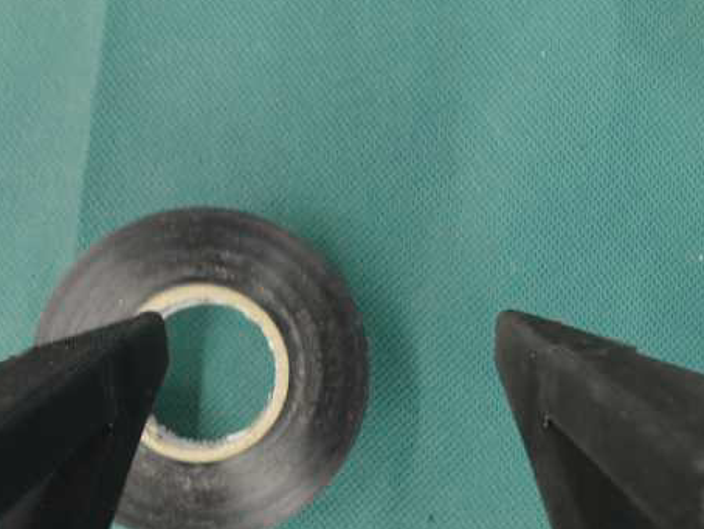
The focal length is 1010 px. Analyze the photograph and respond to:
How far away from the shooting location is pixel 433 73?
237 millimetres

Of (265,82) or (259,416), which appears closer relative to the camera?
(259,416)

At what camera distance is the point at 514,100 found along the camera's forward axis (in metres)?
0.237

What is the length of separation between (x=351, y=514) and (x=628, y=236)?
0.296ft

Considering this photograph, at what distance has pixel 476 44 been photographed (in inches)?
9.37

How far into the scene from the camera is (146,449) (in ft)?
0.674

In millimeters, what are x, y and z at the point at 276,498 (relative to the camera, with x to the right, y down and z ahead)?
(-15, 48, 206)

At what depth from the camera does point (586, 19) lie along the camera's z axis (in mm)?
240

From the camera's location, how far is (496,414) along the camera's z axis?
229mm

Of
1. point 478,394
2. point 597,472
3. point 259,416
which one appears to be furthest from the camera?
point 478,394

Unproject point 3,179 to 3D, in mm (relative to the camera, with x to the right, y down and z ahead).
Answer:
(-79, -19, 228)

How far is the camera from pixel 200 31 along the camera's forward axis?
234 millimetres

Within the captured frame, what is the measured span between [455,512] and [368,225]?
0.068m

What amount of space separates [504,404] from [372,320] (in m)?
0.036

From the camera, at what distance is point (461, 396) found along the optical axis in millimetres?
229

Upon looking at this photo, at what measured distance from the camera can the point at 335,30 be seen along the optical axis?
0.775 ft

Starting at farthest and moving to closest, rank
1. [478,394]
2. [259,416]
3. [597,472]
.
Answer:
1. [478,394]
2. [259,416]
3. [597,472]

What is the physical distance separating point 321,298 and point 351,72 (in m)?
0.058

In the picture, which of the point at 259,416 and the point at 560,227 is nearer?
the point at 259,416

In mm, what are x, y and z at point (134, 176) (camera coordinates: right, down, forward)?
(-50, -20, 230)

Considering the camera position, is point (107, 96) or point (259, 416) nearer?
point (259, 416)

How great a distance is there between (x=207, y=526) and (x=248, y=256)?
5.6 cm

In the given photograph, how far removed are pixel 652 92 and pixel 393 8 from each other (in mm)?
64
